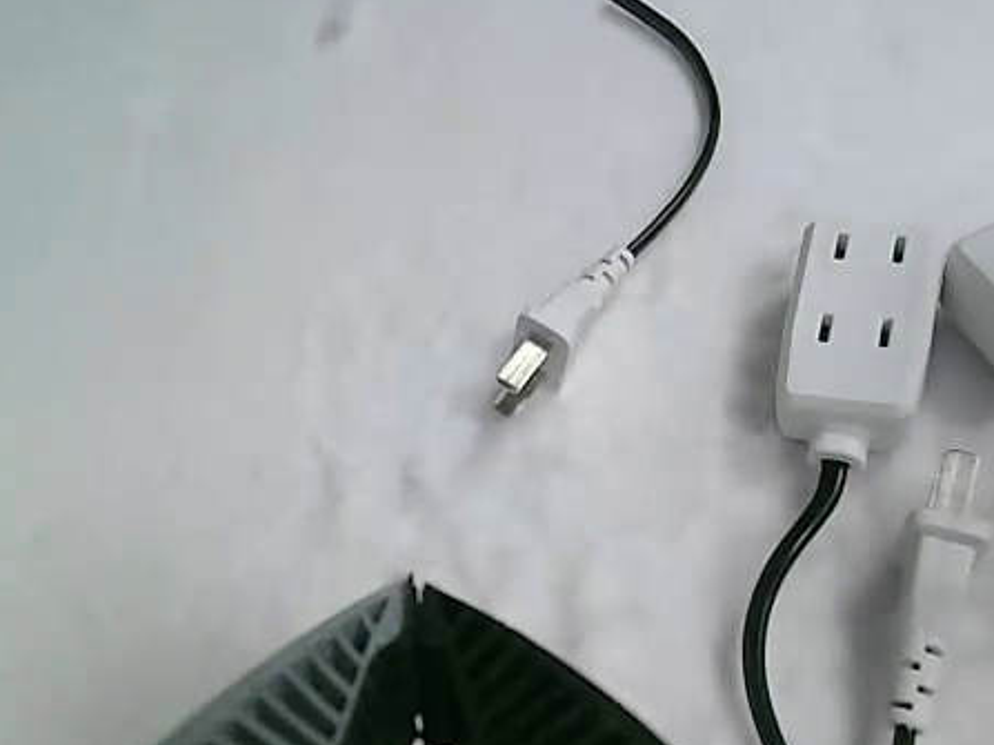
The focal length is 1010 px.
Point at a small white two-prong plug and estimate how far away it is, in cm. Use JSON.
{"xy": [946, 539], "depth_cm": 16.4}
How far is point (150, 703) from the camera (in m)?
0.200
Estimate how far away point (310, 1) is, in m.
0.297
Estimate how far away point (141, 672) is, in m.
0.204
